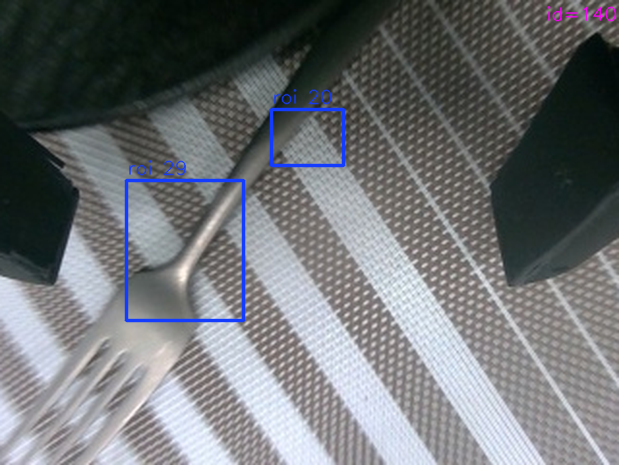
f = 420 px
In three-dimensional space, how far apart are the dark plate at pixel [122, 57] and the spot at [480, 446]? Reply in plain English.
They're about 0.120 m apart.
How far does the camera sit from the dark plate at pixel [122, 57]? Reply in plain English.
Estimated at 0.087 m.
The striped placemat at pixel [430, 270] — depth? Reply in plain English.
Somewhere near 0.099 m.
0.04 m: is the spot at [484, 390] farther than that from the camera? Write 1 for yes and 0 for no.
1
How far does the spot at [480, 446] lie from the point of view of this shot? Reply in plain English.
Roughly 0.101 m from the viewpoint.
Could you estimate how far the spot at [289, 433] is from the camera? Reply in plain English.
Looks like 0.106 m.
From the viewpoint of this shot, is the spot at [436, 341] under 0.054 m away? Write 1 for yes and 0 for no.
0
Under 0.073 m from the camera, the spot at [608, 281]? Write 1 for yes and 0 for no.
0
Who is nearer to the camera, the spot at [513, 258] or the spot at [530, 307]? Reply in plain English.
It's the spot at [513, 258].
